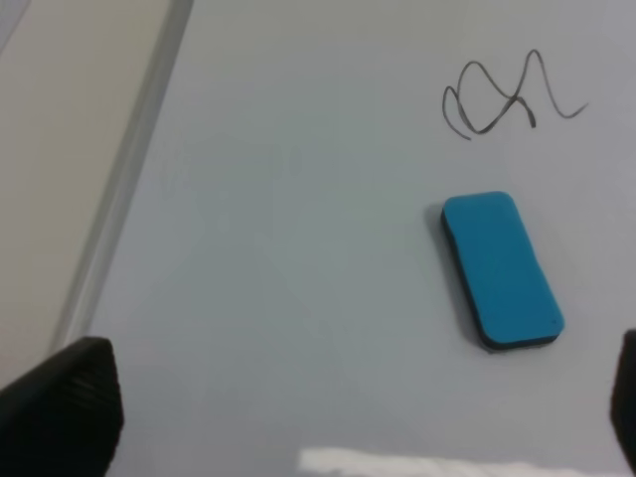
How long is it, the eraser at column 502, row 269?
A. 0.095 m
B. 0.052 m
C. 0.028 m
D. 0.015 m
A
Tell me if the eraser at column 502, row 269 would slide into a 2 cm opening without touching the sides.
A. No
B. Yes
A
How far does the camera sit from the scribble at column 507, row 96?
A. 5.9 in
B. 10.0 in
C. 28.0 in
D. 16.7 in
D
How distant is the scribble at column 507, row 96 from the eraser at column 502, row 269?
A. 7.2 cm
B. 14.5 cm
B
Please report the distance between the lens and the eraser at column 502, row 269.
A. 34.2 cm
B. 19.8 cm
A
